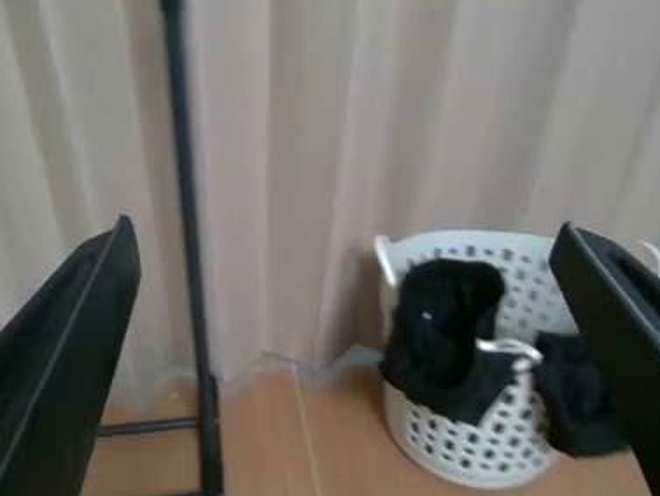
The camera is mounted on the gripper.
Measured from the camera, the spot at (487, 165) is 1041 millimetres away.
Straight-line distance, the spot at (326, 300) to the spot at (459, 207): 304 millimetres.
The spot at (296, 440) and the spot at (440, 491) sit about 272 millimetres from each other.
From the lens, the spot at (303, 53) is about 871 millimetres away.
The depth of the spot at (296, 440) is 1060 millimetres.
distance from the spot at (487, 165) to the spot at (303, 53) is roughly 391 millimetres
